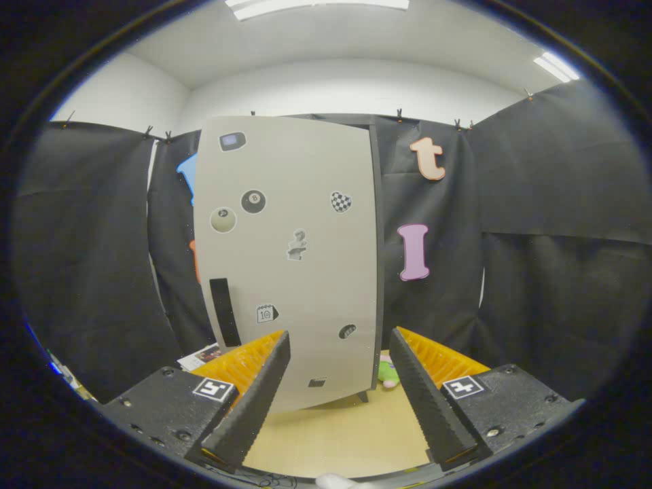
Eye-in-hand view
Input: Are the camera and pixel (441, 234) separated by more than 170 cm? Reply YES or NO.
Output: NO
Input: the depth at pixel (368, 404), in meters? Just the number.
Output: 0.550
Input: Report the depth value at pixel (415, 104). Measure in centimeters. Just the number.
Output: 97.9
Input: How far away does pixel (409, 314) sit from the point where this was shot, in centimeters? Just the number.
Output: 104.2
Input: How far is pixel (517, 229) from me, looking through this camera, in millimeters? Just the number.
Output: 754
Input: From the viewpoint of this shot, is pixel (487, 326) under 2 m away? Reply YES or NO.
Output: YES
